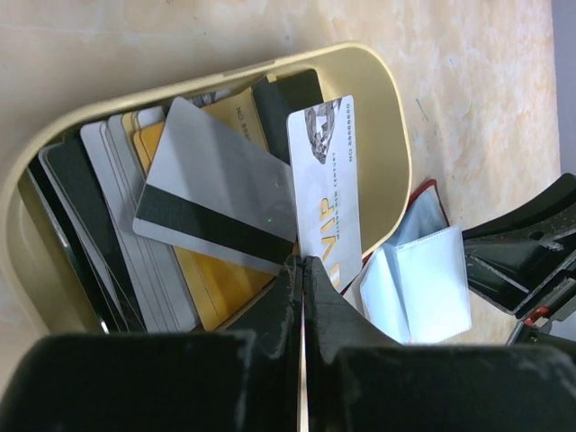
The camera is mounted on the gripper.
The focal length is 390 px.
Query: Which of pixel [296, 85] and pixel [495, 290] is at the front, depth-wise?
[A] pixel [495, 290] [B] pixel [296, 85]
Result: [B]
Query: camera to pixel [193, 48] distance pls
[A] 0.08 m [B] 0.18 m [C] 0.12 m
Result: [B]
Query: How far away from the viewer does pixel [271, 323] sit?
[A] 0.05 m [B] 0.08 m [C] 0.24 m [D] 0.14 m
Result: [B]
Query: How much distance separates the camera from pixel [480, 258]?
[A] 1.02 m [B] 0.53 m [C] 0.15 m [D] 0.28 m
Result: [D]
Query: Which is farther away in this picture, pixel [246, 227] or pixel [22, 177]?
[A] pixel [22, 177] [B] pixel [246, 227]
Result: [B]
